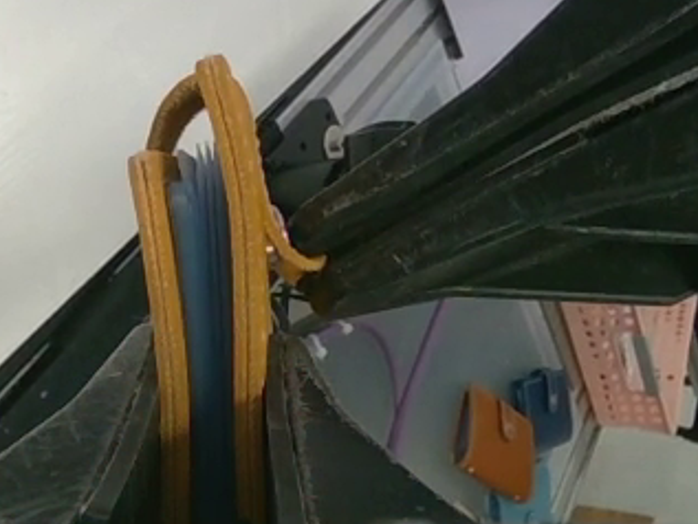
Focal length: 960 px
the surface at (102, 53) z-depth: 53.2 cm
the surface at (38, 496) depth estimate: 8.0 cm
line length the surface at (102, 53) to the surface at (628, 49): 44.0 cm
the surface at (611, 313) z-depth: 104.4 cm
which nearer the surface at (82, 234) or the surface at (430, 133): The surface at (430, 133)
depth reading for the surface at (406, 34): 80.7 cm
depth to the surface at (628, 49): 14.1 cm
